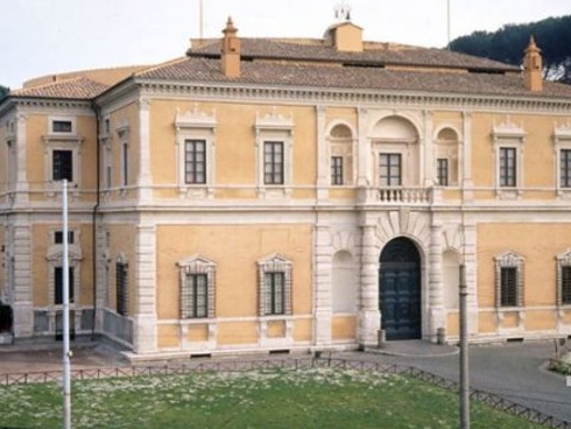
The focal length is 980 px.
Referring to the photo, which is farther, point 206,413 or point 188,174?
point 188,174

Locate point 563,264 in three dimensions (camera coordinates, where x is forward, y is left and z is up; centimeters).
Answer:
(4429, -1259, -224)

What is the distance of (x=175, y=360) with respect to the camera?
124ft

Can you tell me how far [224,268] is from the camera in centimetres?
3901

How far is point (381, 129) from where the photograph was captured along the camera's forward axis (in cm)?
4181

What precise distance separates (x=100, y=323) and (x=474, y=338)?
16.5 meters

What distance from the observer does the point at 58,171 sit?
4446cm

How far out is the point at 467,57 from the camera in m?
48.8

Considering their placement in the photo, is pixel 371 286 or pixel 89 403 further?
pixel 371 286

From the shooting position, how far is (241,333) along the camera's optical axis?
3917cm

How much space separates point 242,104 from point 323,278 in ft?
25.7

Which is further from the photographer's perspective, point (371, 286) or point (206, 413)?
point (371, 286)

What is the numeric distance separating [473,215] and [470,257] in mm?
1834

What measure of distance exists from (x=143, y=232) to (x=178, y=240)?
1.47m

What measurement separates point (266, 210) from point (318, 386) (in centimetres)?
974

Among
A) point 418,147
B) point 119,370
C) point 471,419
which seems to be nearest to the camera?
point 471,419

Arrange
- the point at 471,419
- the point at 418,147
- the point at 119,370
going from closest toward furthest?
the point at 471,419, the point at 119,370, the point at 418,147

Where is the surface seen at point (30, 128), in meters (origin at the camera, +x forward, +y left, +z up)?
(44.04, 11.41, 3.84)

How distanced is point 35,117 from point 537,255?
2338 centimetres

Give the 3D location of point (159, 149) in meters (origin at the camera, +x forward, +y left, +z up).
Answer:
(38.16, 4.92, 2.52)

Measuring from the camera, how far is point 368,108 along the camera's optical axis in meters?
41.2

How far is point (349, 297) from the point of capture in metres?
41.1

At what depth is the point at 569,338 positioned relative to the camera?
145ft
